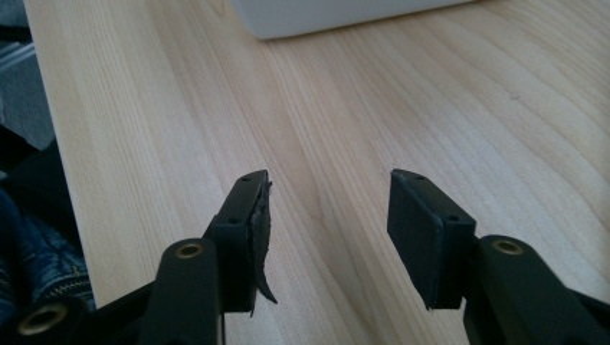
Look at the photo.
The white bin near (338, 16) lies at roughly 0.163 metres from the camera.
The point at (502, 226) sits 0.138 metres from the camera.
The difference in camera distance, the point at (347, 39) minus the point at (535, 104), is 0.026 metres.
The estimated depth of the point at (140, 308) from the camera is 0.064 metres.
From the viewpoint of this photo, the point at (465, 17) is 0.167 metres away.
Looking through the camera, the point at (167, 189) is about 0.169 metres away.
